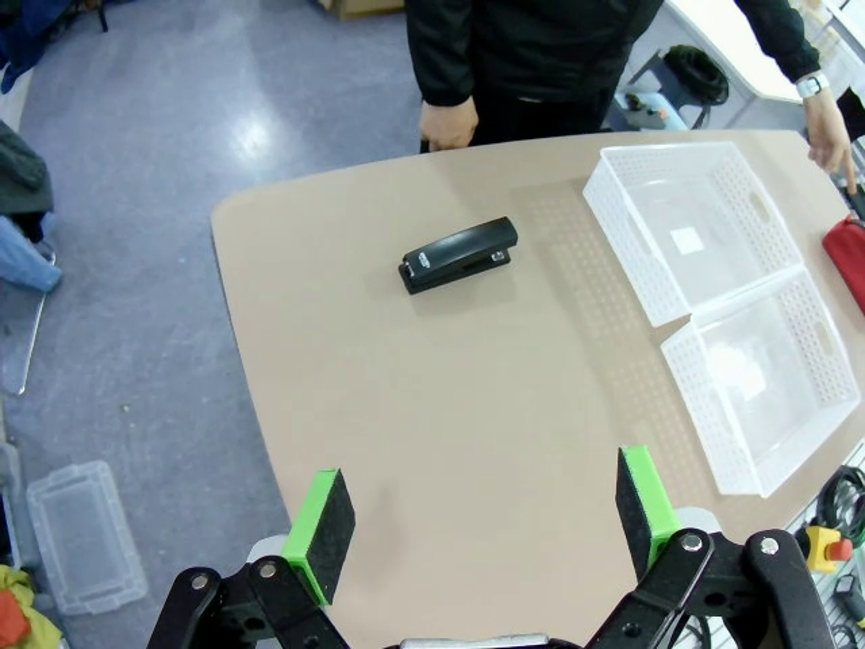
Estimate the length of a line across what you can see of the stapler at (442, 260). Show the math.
Actual size ≈ 12.2 cm
Opposite edges: (400, 275), (518, 235)
Apparent size = √((518 - 400)² + (275 - 235)²) = 125 px
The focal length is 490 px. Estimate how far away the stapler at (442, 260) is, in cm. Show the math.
Depth = focal length × actual size / apparent size = 490 × 12.2 / 125 = 47.8 cm
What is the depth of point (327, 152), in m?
1.63
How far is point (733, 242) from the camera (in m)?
0.62
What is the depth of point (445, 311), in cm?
48.5
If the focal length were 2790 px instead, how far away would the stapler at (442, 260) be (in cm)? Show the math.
Depth = focal length × actual size / apparent size = 2790 × 12.2 / 125 = 272.3 cm
